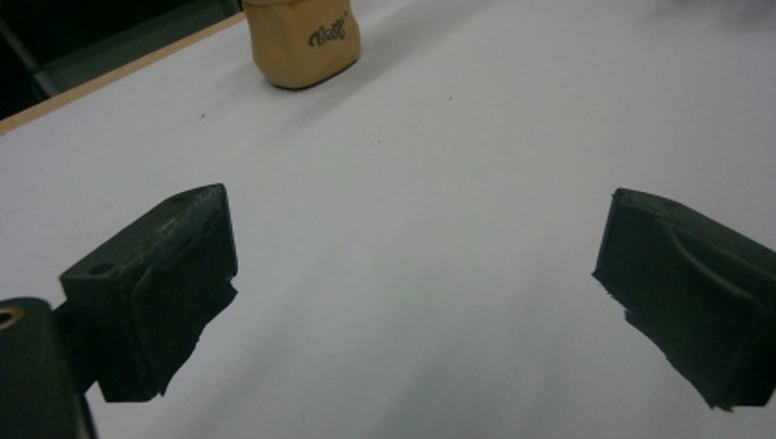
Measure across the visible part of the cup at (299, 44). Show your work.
Actual span ~ 7.8 cm
Edge pixels: (253, 44), (359, 44)
Span in the image = 359 - 253 = 106 px
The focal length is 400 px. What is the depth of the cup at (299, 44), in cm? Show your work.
Depth = focal length * actual span / span in the image = 400 * 7.8 / 106 = 29.4 cm
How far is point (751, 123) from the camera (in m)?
0.205
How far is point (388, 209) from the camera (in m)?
0.196
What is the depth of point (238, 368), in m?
0.148
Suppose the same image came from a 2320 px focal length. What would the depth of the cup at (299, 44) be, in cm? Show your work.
Depth = focal length * actual span / span in the image = 2320 * 7.8 / 106 = 170.7 cm
